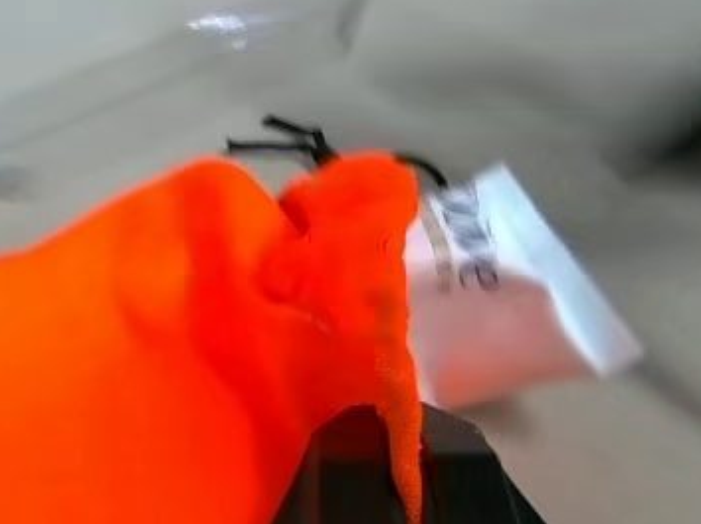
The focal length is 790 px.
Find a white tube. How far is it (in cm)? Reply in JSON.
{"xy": [509, 301], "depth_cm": 12.7}
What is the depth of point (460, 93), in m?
0.230
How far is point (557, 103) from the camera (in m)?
0.220
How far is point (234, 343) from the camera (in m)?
0.131
